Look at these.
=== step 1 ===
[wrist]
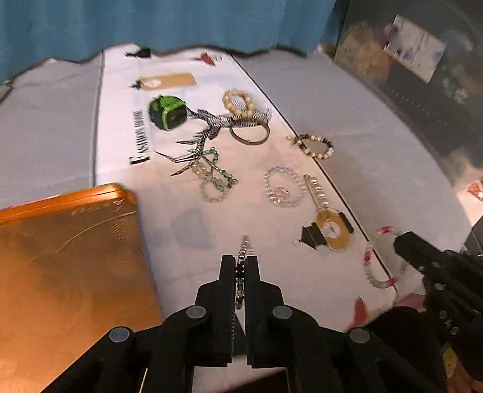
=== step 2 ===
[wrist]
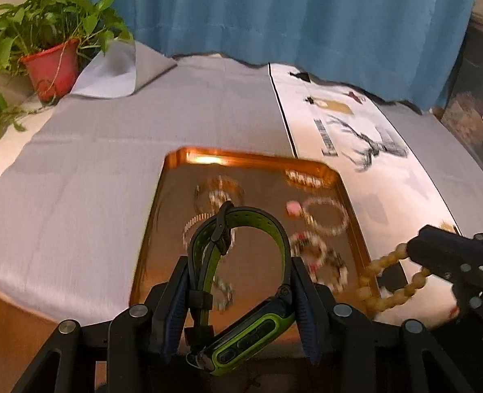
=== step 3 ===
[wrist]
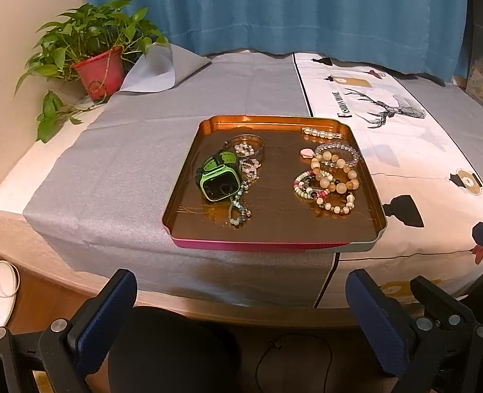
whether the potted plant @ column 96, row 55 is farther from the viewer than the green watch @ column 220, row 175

yes

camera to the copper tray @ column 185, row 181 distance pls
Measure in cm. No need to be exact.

33 cm

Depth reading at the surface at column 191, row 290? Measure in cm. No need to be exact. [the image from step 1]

23 cm

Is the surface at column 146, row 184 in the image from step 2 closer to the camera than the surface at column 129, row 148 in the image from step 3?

yes

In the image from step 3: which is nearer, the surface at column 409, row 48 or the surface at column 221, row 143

the surface at column 221, row 143

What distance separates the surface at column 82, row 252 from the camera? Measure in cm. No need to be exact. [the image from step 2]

23 cm

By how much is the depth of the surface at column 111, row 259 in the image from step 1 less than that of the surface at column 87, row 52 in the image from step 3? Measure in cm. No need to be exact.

27 cm

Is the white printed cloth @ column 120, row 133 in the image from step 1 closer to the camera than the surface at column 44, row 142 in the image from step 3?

yes

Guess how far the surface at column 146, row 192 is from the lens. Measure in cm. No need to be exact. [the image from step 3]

33 cm

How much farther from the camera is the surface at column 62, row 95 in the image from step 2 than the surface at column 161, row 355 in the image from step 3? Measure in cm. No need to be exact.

25 cm

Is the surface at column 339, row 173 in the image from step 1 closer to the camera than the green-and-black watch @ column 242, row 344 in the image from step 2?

no

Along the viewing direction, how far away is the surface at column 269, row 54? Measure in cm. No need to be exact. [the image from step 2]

62 cm

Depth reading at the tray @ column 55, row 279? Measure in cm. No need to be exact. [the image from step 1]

20 cm

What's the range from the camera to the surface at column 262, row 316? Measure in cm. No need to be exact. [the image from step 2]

9 cm

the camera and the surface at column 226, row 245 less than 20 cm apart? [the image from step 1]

no

